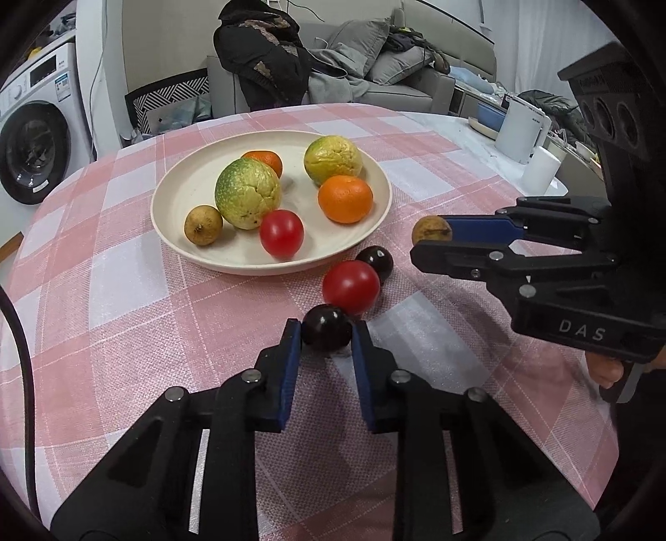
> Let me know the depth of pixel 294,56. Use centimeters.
About 72.4 centimeters from the camera.
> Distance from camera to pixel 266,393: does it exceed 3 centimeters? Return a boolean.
True
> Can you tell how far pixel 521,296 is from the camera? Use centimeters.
Depth: 7.1 centimeters.
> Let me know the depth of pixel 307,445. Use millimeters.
Around 97 millimeters.
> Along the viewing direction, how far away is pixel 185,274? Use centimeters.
15.4 centimeters from the camera.
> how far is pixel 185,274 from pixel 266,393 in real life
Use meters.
Close to 0.115 meters.
